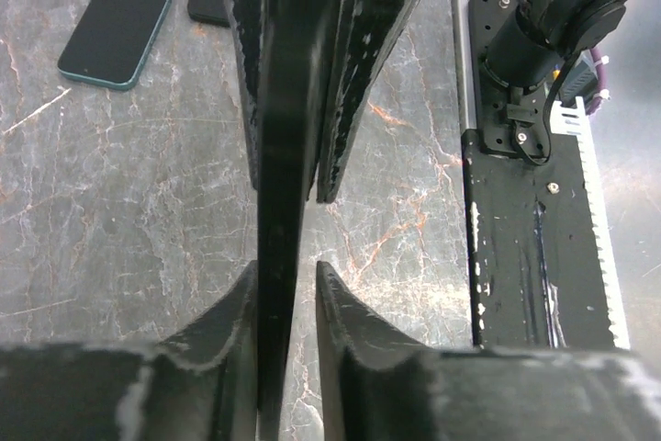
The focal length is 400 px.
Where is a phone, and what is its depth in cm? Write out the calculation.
Location: (103, 57)
Opposite edges: (79, 22), (148, 52)
Size in pixels = √((148 - 79)² + (52 - 22)²) = 75 px
Actual size ≈ 7.5 cm
Depth = focal length × actual size / size in pixels = 400 × 7.5 / 75 = 40.0 cm
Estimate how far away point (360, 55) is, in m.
0.075
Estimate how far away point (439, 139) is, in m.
0.378
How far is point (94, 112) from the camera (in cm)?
35.5
